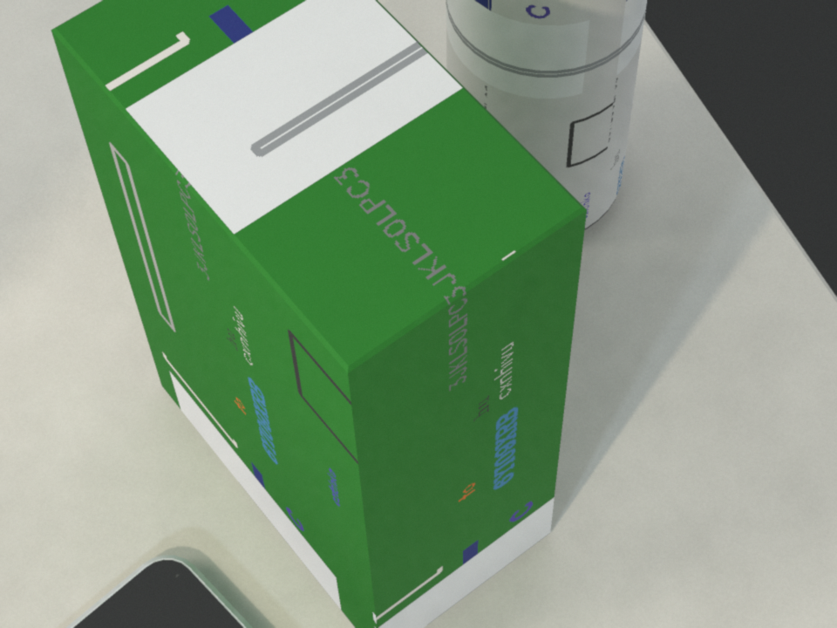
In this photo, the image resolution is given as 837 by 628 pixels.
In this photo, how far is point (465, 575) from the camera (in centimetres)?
45.7

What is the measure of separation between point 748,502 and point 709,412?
0.03 meters

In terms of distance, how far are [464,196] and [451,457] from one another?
0.07 m

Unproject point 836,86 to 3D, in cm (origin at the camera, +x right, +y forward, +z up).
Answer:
(34.0, 143.2, 18.5)

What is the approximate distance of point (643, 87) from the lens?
21.86 inches

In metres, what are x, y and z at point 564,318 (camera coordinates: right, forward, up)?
(0.031, 0.375, -0.001)

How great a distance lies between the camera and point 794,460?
48.9 cm

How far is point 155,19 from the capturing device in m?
0.37

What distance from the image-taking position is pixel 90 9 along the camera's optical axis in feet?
1.21

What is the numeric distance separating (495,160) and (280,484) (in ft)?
0.42

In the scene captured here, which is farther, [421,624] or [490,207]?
[421,624]

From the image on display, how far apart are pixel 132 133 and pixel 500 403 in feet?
0.32

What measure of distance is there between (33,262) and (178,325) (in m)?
0.11

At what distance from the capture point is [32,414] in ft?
1.64

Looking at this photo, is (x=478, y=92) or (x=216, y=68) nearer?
(x=216, y=68)

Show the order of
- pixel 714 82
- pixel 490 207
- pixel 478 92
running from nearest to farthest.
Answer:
pixel 490 207 < pixel 478 92 < pixel 714 82

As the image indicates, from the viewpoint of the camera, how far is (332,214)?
0.34 m

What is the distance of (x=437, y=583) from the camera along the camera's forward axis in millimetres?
447

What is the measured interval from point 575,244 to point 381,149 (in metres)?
0.04

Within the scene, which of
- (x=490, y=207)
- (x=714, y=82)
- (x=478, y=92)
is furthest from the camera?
(x=714, y=82)

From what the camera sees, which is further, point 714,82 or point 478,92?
point 714,82

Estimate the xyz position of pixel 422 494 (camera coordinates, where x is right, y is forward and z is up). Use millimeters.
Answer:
(1, 395, -41)

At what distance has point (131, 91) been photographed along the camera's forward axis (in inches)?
14.08
